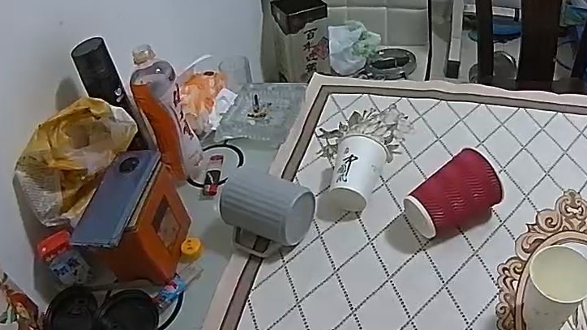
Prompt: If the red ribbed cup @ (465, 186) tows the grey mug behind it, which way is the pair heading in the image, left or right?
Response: right

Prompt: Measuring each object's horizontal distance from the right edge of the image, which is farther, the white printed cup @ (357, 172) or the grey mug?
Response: the grey mug

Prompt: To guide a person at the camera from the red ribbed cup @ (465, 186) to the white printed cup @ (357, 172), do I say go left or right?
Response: left

